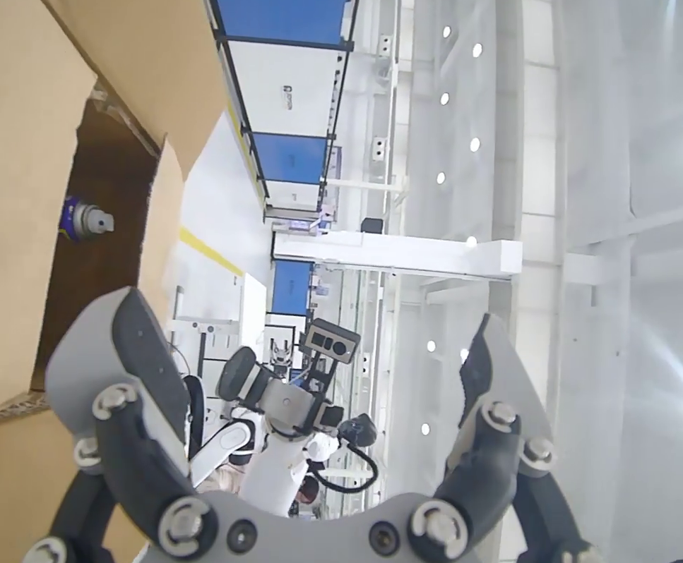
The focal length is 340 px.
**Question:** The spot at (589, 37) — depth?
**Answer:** ~14.1 ft

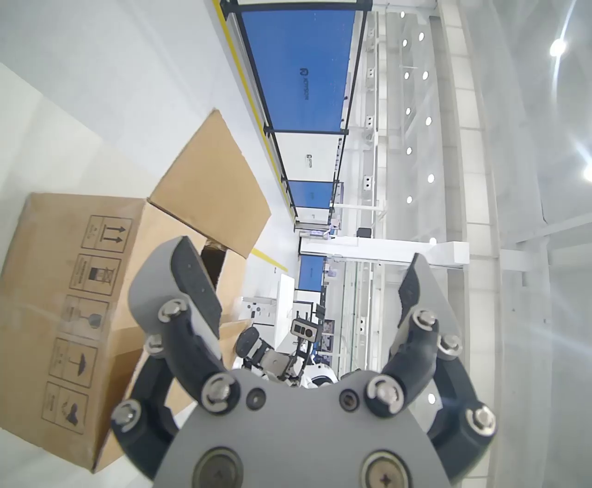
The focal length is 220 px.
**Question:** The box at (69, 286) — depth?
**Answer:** ~0.6 ft

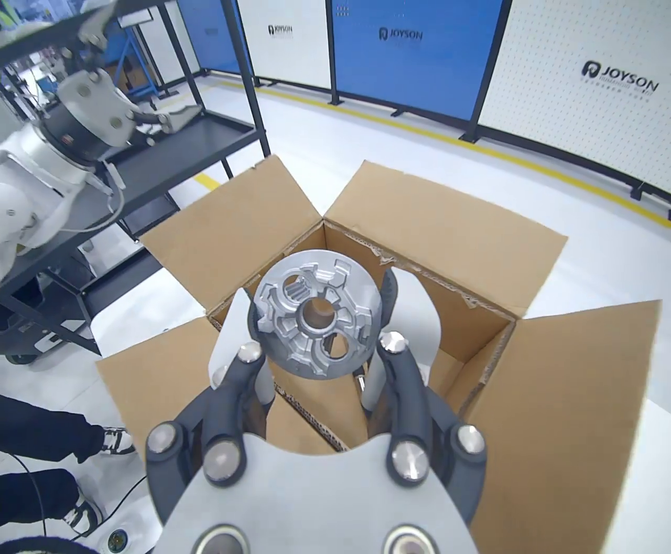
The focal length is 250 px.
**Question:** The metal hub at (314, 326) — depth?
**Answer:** ~0.4 ft

